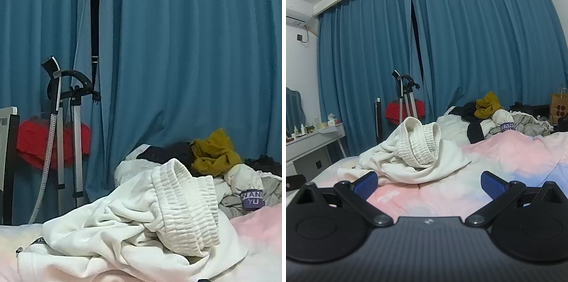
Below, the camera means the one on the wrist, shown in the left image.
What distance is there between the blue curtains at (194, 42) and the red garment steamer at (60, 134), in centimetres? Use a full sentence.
The distance separating the blue curtains at (194, 42) and the red garment steamer at (60, 134) is roughly 89 cm.
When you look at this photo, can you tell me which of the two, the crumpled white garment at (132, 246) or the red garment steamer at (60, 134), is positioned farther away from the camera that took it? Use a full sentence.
Looking at the crumpled white garment at (132, 246) and the red garment steamer at (60, 134), the one further back is the red garment steamer.
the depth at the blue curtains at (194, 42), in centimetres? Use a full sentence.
From where the picture was taken, the blue curtains at (194, 42) is about 171 cm away.
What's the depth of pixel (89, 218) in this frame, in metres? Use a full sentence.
The camera is separated from pixel (89, 218) by 0.50 m.
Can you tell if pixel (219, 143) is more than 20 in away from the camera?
Yes
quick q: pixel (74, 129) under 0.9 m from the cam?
No
